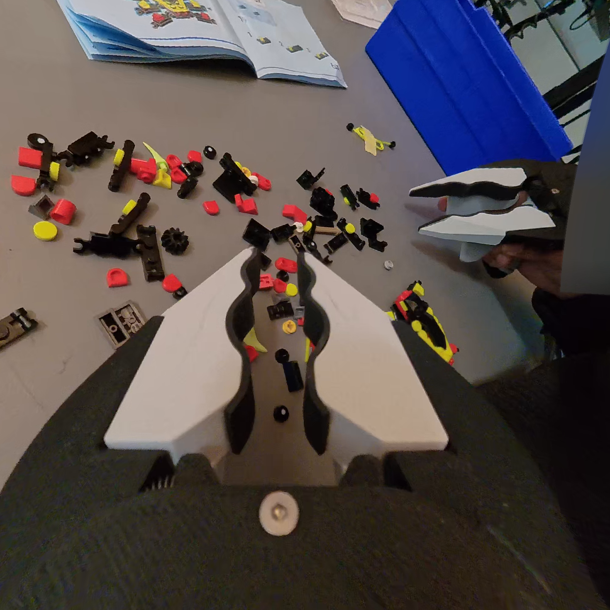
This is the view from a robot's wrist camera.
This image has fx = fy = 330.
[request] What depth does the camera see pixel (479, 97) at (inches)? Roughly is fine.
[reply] The camera is 15 inches from pixel (479, 97).
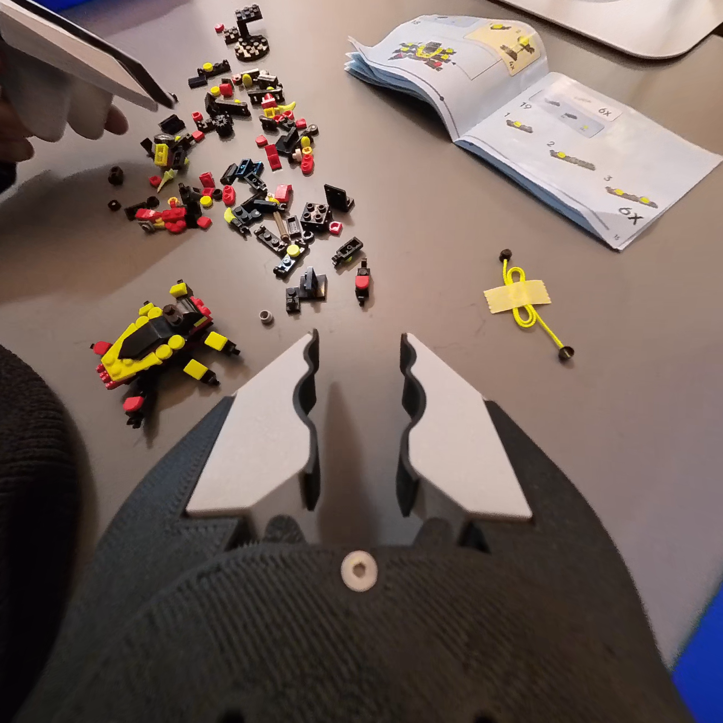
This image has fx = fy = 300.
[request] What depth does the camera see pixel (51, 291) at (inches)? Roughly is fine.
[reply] The camera is 8 inches from pixel (51, 291).
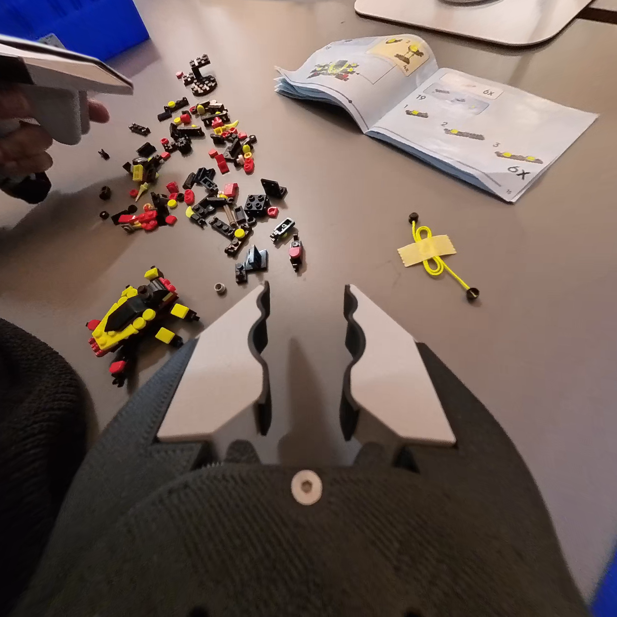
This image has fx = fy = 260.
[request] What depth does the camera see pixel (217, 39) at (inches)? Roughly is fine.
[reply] The camera is 14 inches from pixel (217, 39).
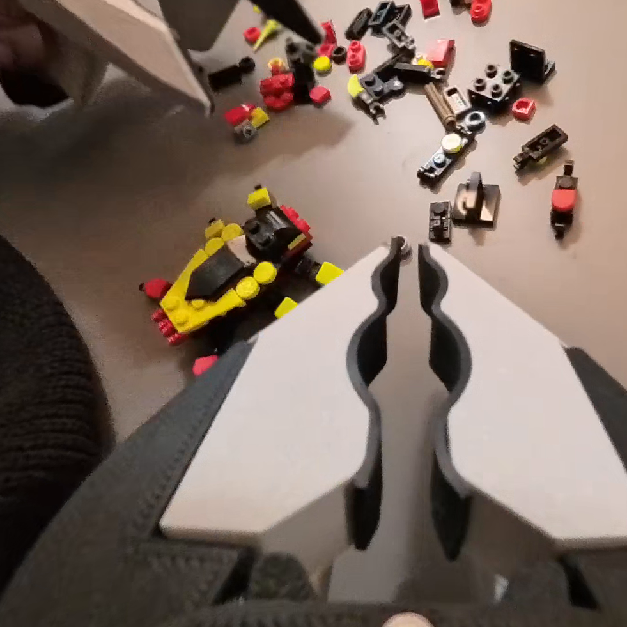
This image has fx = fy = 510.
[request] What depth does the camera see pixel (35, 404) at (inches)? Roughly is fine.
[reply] The camera is 8 inches from pixel (35, 404).
